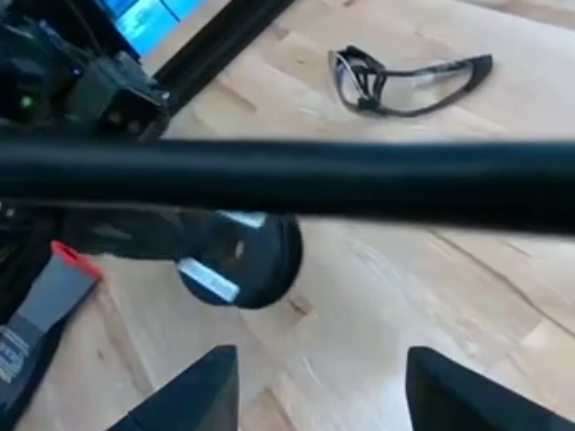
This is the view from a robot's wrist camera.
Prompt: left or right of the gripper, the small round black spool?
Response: Left.

